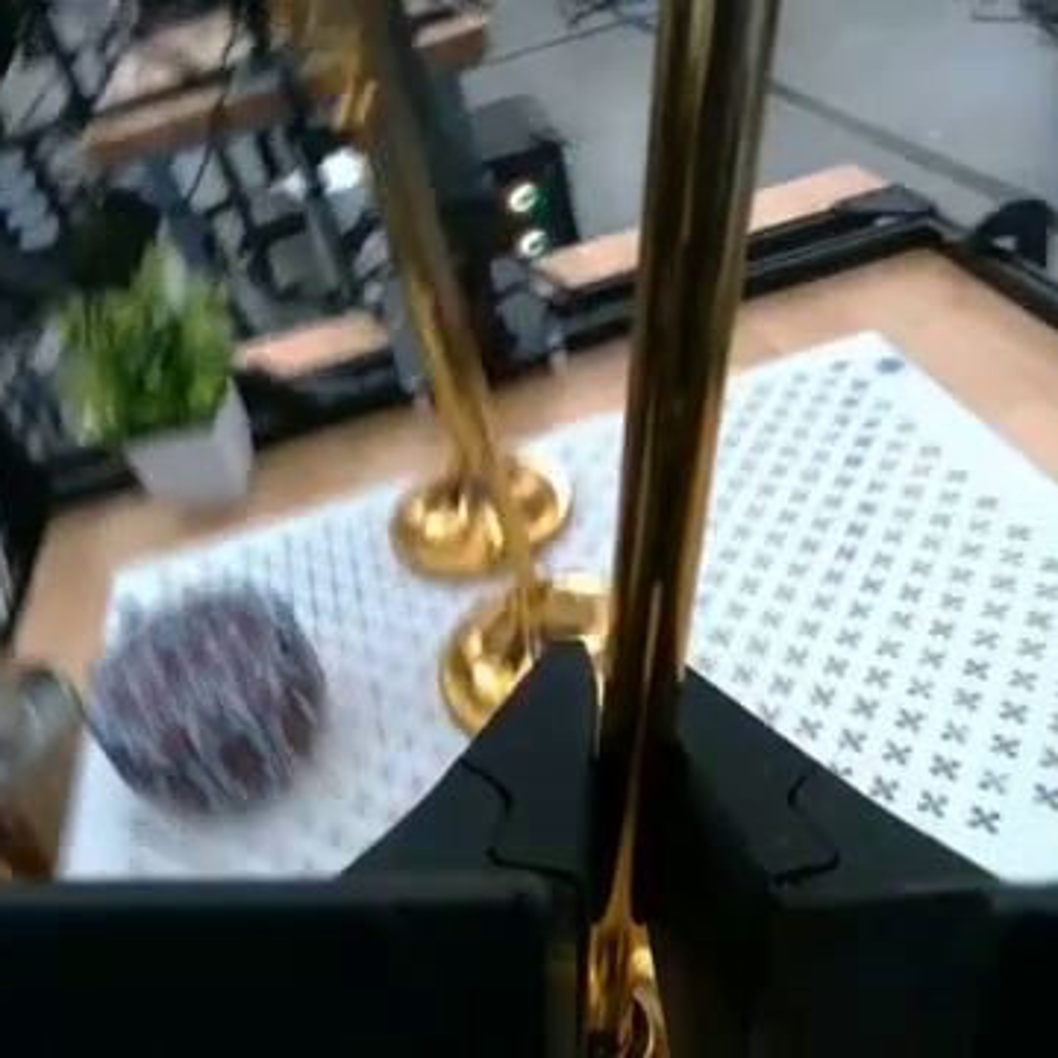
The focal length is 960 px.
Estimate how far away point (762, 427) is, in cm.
35.6
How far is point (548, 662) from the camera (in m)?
0.099
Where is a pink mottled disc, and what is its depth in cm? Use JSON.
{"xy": [207, 686], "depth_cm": 25.1}
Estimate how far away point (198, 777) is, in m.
0.248
